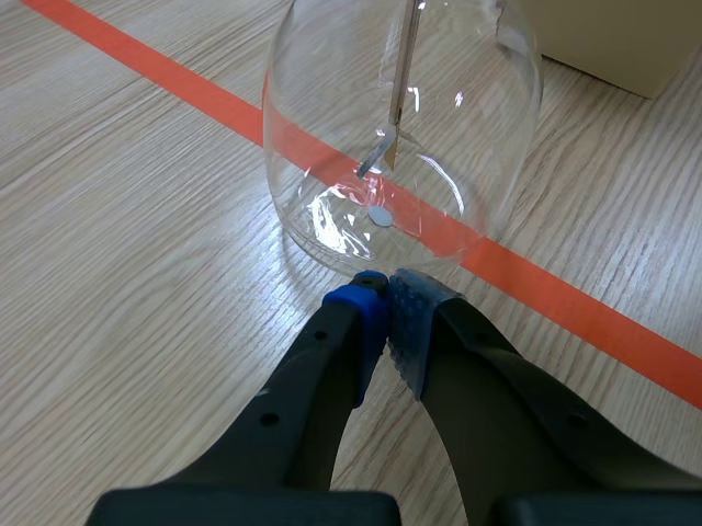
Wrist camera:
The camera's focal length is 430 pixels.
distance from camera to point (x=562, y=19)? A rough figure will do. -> Approximately 9 inches
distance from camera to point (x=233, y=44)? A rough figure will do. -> Approximately 10 inches
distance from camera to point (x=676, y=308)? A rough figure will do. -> Approximately 7 inches
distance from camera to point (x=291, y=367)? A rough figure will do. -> Approximately 3 inches
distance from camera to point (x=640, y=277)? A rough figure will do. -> Approximately 7 inches
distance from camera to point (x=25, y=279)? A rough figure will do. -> Approximately 7 inches
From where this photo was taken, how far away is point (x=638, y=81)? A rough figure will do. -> Approximately 9 inches
